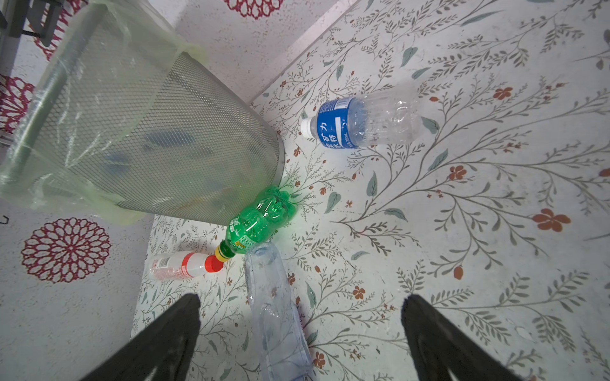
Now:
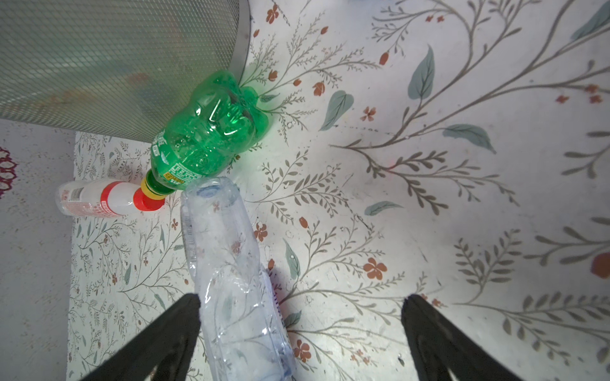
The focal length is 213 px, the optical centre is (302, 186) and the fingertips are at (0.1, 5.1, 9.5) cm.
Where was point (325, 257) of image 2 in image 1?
[331, 289]
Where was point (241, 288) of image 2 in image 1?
[277, 321]
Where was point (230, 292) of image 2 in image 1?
[269, 326]
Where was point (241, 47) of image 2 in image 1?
[279, 168]
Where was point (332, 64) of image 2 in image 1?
[329, 178]
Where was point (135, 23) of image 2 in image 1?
[227, 164]
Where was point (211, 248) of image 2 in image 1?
[257, 294]
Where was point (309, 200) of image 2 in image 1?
[320, 254]
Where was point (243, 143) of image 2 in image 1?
[280, 222]
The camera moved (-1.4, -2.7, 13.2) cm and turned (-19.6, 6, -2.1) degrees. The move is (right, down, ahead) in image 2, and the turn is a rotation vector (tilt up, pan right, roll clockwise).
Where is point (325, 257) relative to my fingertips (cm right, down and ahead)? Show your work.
Same point in image 1: (331, 289)
Lens distortion: small, but non-square pixels can throw off triangulation
Depth by eye ≈ 16.7 cm
Right of the camera ≈ 1.8 cm
Down from the camera ≈ 5.1 cm
Offset = (right, down, depth) − fingertips = (1.8, 5.1, 16.7) − (0.1, 5.1, 9.5) = (1.7, 0.0, 7.2) cm
Between the fingers? no
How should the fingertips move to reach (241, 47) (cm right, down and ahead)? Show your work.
Same point in image 1: (279, 168)
Lens distortion: small, but non-square pixels can throw off triangulation
Depth by eye ≈ 22.1 cm
Right of the camera ≈ -6.3 cm
Down from the camera ≈ -13.5 cm
Offset = (right, down, depth) − fingertips = (-6.3, -13.5, 22.1) − (0.1, 5.1, 9.5) = (-6.4, -18.6, 12.6) cm
Between the fingers? no
